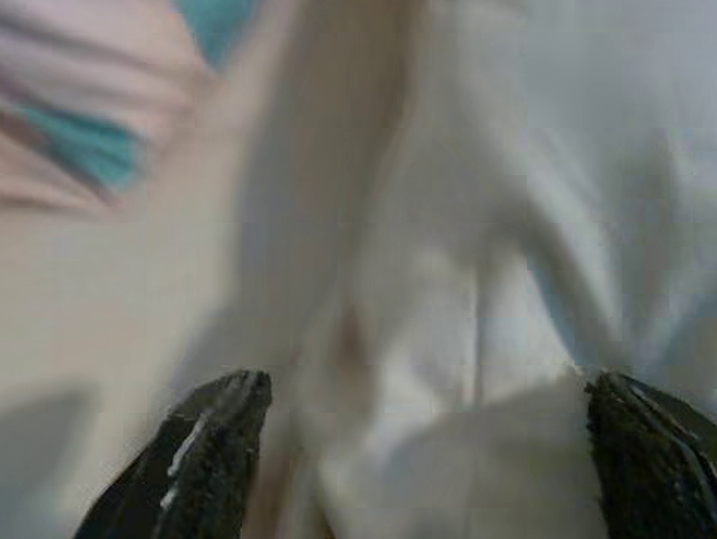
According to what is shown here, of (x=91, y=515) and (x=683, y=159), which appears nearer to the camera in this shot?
(x=91, y=515)

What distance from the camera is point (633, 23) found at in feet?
0.381

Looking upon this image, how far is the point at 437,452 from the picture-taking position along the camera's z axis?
10.6cm

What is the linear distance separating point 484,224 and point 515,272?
0.038 feet

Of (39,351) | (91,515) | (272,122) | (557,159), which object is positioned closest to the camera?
(91,515)

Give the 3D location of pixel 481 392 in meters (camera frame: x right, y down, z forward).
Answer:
(0.023, 0.023, 0.111)

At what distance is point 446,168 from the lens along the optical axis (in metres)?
0.131

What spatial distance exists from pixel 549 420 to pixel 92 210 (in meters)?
0.173

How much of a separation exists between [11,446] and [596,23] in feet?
0.631

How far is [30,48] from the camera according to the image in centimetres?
18.2

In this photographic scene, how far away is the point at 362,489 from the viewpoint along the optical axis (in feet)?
0.349

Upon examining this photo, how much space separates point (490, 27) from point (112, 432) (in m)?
0.159

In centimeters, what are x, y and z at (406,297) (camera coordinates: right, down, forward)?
(1.0, 0.6, 12.6)

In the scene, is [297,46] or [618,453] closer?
[618,453]

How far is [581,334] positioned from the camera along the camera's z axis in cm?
11.0

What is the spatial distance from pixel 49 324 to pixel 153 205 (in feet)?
0.182

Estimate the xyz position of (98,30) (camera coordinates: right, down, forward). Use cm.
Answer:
(-8.0, -7.3, 18.5)

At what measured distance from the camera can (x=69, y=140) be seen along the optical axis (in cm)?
20.1

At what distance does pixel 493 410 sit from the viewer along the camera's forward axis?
0.357 ft

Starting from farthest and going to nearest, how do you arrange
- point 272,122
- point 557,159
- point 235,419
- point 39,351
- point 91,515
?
point 272,122
point 39,351
point 557,159
point 235,419
point 91,515

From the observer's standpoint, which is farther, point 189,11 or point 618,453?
point 189,11

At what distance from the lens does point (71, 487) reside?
0.583ft

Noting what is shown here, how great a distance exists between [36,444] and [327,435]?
11.5cm
